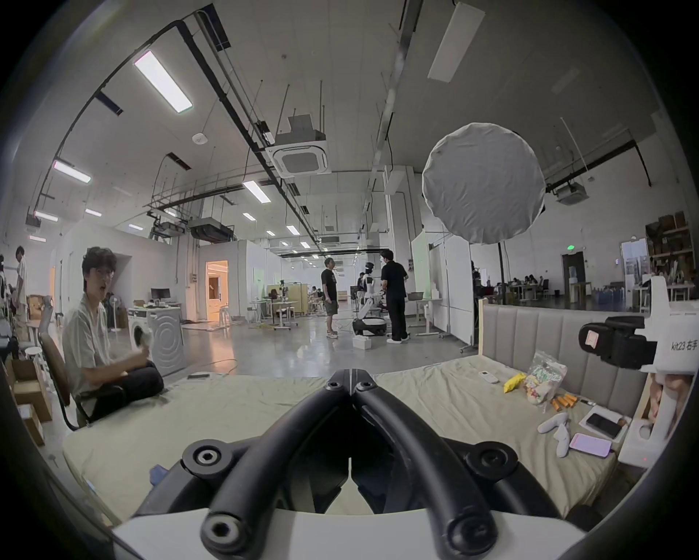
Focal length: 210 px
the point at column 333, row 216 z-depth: 874.3 cm.
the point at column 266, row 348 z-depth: 359.9 cm.
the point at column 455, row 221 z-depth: 130.8 cm.
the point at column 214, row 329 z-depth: 514.5 cm.
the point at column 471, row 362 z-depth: 109.7 cm.
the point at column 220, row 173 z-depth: 558.5 cm.
